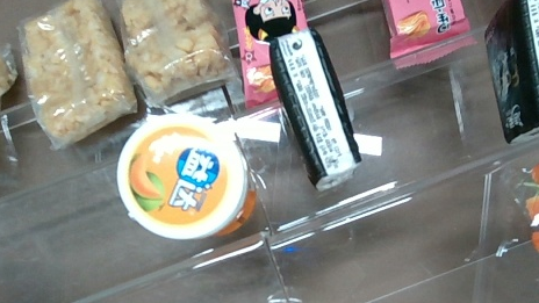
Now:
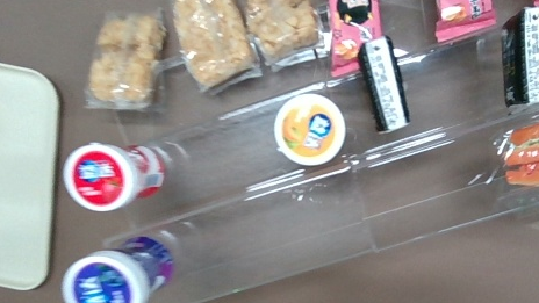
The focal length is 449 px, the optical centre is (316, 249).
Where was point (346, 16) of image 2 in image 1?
[261, 33]
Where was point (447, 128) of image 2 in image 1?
[420, 188]
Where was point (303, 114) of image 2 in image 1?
[167, 148]
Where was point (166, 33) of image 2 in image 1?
[16, 76]
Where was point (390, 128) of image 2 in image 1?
[331, 173]
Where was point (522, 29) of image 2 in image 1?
[524, 13]
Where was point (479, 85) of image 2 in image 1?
[455, 129]
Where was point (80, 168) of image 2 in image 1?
out of view
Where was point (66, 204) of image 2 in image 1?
out of view
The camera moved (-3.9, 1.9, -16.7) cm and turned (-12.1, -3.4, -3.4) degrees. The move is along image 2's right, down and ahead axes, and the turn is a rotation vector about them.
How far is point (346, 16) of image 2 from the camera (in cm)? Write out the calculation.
Same point in image 1: (261, 33)
Lens distortion: small
With the camera's turn undone = (261, 33) rotated by (12.1, 3.4, 3.4) degrees = (300, -100)
Shift in y = -100 - 16 = -116 px
Pixels from centre = -100 - 249 = -349 px
Depth = (focal length × move down - pixels from centre × move ahead) / shift = (449 × 1.9 - (-349) × (-16.7)) / (-116) = (853.1 - 5828.3) / (-116) = -4975.2 / (-116) = 42.9 cm
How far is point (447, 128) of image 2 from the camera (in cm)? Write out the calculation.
Same point in image 1: (420, 188)
Lens distortion: small
With the camera's turn undone = (420, 188) rotated by (12.1, 3.4, 3.4) degrees = (461, 93)
Shift in y = 93 - 128 = -35 px
Pixels from centre = 93 - 249 = -156 px
Depth = (focal length × move down - pixels from centre × move ahead) / shift = (449 × 1.9 - (-156) × (-16.7)) / (-35) = (853.1 - 2605.2) / (-35) = -1752.1 / (-35) = 50.1 cm
